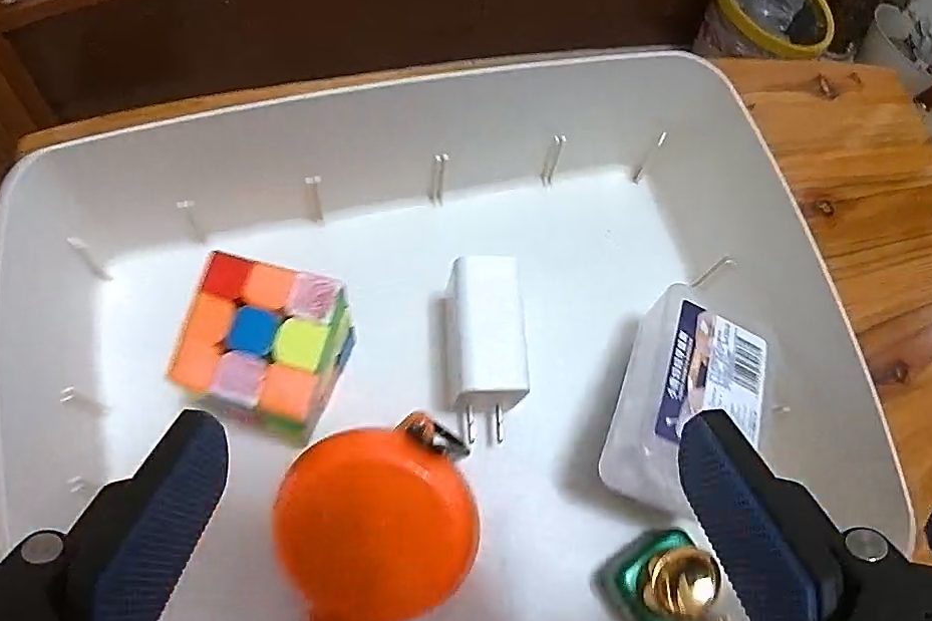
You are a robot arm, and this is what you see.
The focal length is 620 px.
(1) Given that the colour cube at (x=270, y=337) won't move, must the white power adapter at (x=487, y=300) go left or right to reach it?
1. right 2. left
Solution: 2. left
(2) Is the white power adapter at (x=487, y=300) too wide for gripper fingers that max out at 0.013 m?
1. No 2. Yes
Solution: 2. Yes
